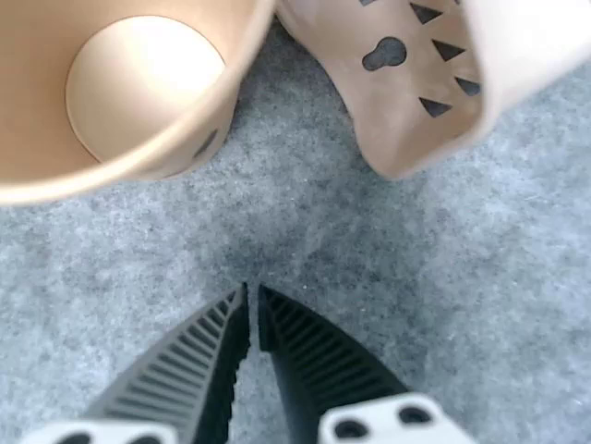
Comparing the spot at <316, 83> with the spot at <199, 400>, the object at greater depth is the spot at <316, 83>.
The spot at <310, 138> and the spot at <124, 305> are 3.3 inches apart.
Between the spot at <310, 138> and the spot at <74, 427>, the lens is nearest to the spot at <74, 427>.
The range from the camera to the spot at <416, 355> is 5.5 inches.
